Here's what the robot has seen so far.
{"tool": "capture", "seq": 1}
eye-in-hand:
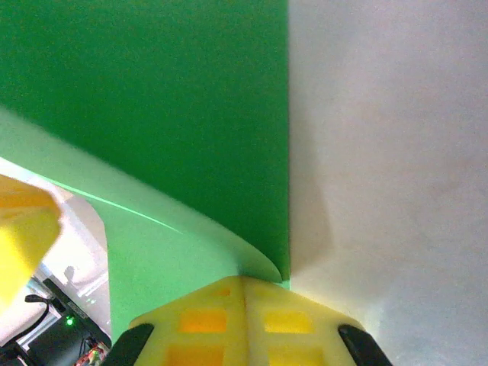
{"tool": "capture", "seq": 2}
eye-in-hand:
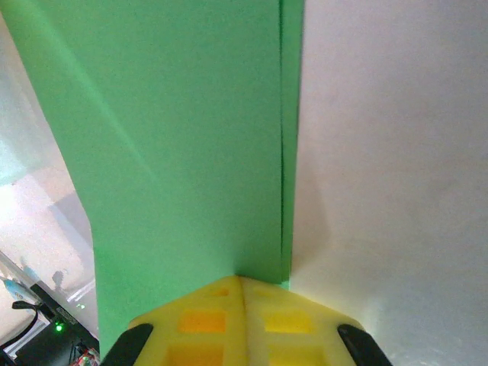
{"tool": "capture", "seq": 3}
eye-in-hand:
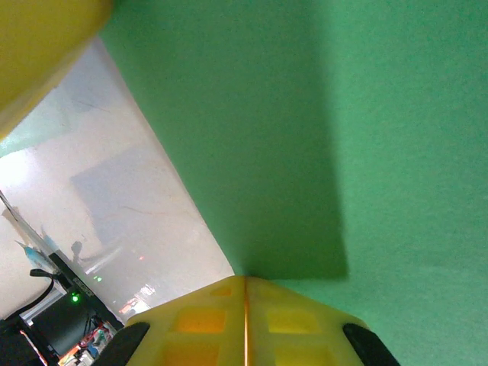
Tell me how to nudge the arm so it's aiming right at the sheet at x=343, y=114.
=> Roughly 17 millimeters to the right and 59 millimeters up.
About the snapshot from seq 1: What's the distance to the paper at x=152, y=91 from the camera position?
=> 75 millimeters or so.
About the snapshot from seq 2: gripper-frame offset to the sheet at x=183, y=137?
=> Head 15 millimeters to the left, 51 millimeters up and 3 millimeters back.
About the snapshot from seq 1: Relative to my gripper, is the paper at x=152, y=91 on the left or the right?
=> Left.
